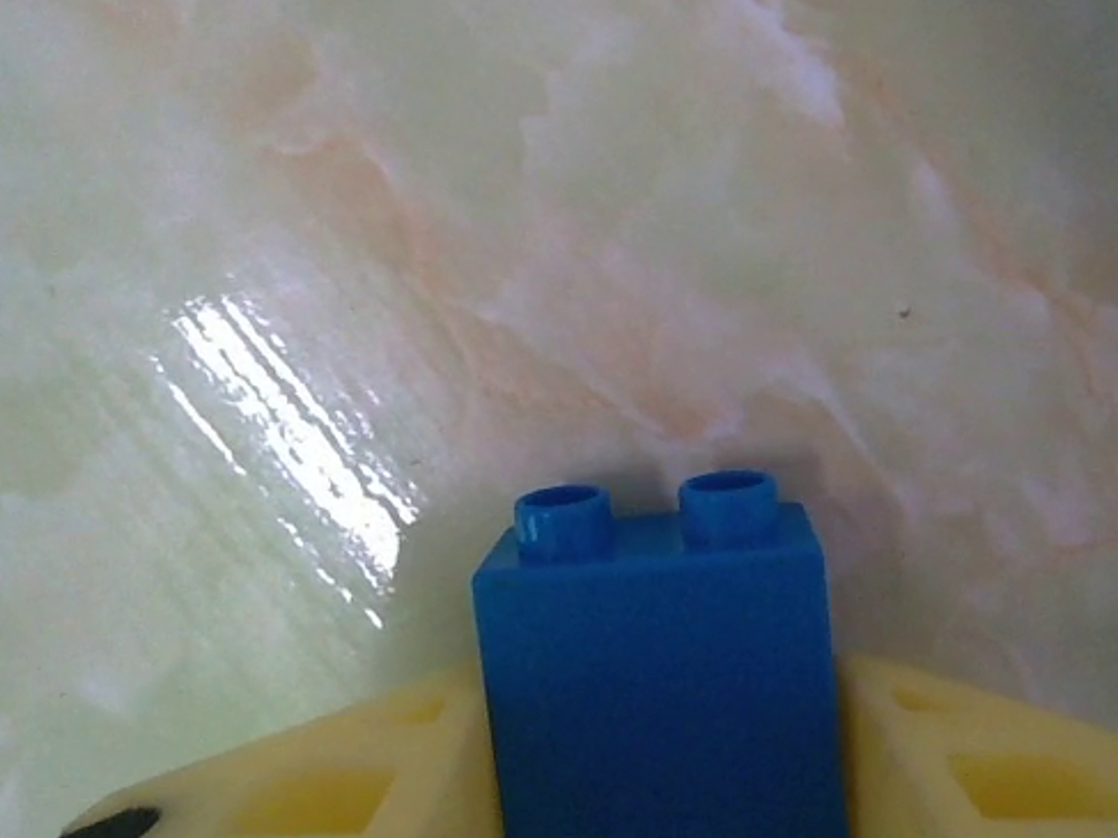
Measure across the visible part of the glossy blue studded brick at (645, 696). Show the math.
Actual size ~ 3.1 cm
Edges: (490, 710), (833, 681)
Size in the image = sqrt((833 - 490)**2 + (710 - 681)**2) = 344 px
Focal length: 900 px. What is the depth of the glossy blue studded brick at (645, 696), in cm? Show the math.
Depth = focal length * actual size / size in the image = 900 * 3.1 / 344 = 8.1 cm
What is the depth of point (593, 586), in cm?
7.9
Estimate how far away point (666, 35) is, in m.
0.089
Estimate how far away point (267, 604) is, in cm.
9.7
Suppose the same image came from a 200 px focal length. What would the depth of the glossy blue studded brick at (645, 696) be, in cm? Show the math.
Depth = focal length * actual size / size in the image = 200 * 3.1 / 344 = 1.8 cm
